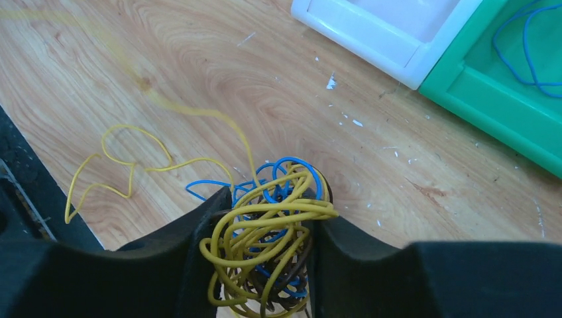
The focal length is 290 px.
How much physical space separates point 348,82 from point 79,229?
0.261 meters

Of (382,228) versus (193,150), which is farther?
(193,150)

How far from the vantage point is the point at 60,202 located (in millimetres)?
255

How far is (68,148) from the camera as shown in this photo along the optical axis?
25.8cm

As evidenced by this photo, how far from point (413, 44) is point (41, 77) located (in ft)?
1.141

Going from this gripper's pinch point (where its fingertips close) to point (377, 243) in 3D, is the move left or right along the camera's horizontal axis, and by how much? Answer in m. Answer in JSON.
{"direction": "right", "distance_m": 0.033}

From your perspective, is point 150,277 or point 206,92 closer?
point 150,277

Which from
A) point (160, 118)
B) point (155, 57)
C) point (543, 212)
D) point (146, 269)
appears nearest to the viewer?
point (146, 269)

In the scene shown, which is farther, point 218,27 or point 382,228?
point 218,27

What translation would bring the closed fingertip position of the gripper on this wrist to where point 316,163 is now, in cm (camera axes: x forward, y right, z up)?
(7.4, 3.6, 1.5)

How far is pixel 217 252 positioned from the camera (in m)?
0.097

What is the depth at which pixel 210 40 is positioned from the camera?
0.899ft

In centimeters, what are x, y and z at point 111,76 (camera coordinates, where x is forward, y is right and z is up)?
(27.7, -16.3, 7.9)

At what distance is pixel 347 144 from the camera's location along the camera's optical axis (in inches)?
8.85

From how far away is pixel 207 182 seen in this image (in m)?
0.229

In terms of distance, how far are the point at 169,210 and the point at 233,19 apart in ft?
0.623

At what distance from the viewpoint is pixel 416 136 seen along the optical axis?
0.220m

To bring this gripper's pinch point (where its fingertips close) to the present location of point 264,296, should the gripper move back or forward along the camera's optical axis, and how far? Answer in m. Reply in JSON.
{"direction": "back", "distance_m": 0.051}

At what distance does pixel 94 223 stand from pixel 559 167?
1.083 feet

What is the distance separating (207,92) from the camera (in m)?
0.256

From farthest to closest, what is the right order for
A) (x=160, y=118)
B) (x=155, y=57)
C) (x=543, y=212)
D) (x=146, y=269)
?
(x=155, y=57), (x=160, y=118), (x=543, y=212), (x=146, y=269)

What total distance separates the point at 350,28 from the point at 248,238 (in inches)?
7.14

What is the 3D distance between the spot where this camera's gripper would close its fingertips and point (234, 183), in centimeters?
8.3

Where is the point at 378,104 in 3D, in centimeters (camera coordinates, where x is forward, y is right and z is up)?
(23.2, 8.1, 4.3)

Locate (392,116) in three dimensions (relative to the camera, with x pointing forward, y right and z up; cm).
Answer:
(22.7, 9.1, 3.3)

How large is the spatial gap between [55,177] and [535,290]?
1.031 feet

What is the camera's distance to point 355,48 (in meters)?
0.216
